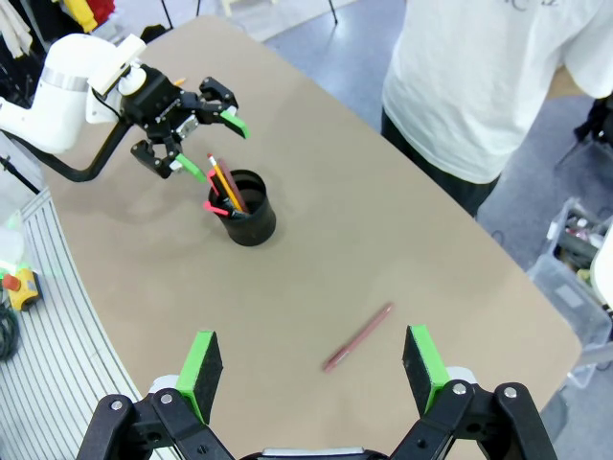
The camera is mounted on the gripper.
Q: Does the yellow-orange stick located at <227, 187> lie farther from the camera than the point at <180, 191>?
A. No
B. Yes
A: A. No
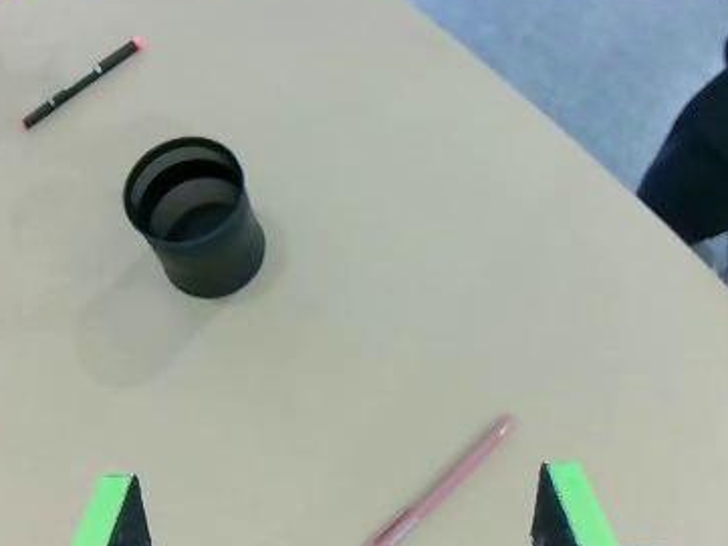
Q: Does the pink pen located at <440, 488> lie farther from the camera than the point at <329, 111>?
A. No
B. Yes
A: A. No
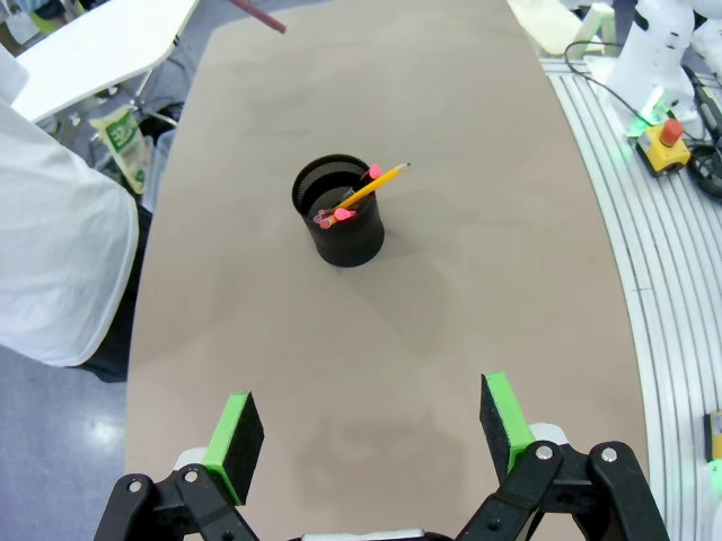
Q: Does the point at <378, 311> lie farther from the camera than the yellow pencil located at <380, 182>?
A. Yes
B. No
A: A. Yes
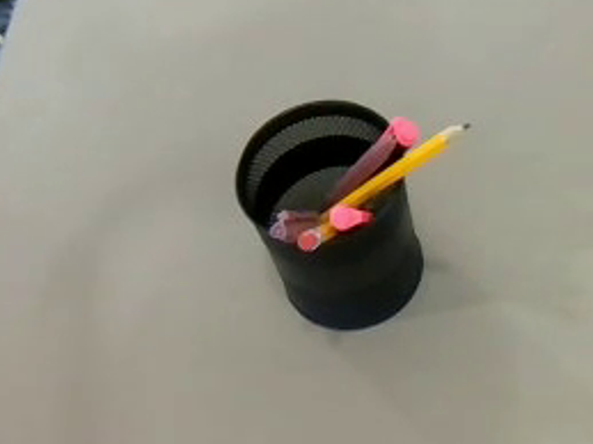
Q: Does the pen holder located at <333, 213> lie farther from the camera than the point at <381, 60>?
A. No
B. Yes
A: A. No
